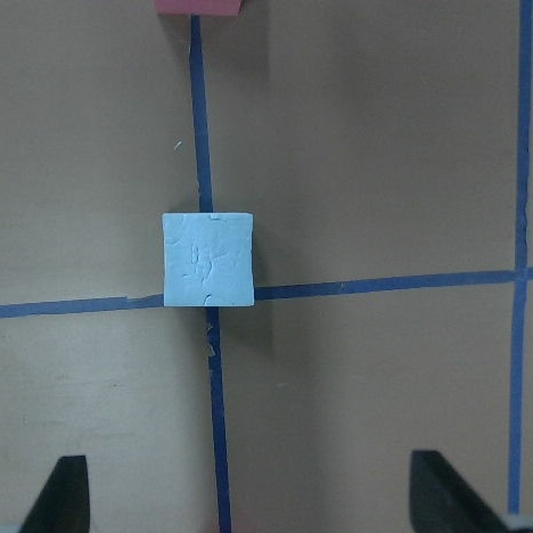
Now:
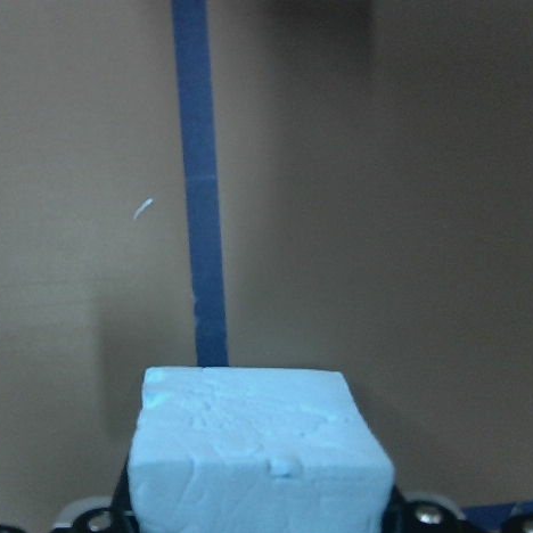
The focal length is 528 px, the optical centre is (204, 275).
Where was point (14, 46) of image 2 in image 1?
[124, 78]
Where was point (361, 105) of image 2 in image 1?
[269, 103]
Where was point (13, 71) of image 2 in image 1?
[123, 89]
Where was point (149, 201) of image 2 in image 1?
[180, 142]
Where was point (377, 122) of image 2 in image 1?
[276, 110]
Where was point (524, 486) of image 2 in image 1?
[350, 279]
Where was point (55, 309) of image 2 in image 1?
[137, 191]
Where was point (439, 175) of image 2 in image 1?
[303, 133]
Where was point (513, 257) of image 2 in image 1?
[338, 170]
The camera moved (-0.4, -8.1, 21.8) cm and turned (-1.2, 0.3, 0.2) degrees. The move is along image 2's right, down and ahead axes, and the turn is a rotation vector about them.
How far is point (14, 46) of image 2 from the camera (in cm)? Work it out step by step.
Same point in image 1: (124, 78)
Lens distortion: small
Without the rotation = (124, 78) rotated by (1.2, -0.3, -0.2) degrees = (120, 65)
Shift in x = 120 - 14 = 106 px
Pixels from centre = 120 - 204 = -84 px
Depth = (focal length × move right - pixels from centre × move ahead) / shift = (528 × (-0.4) - (-84) × 21.8) / 106 = (-211.2 - (-1831.2)) / 106 = 1620 / 106 = 15.3 cm
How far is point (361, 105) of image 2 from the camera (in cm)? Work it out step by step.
Same point in image 1: (269, 103)
Lens distortion: small
Without the rotation = (269, 103) rotated by (1.2, -0.3, -0.2) degrees = (266, 91)
Shift in x = 266 - 361 = -95 px
Pixels from centre = 266 - 204 = 62 px
Depth = (focal length × move right - pixels from centre × move ahead) / shift = (528 × (-0.4) - 62 × 21.8) / (-95) = (-211.2 - 1351.6) / (-95) = -1562.8 / (-95) = 16.5 cm
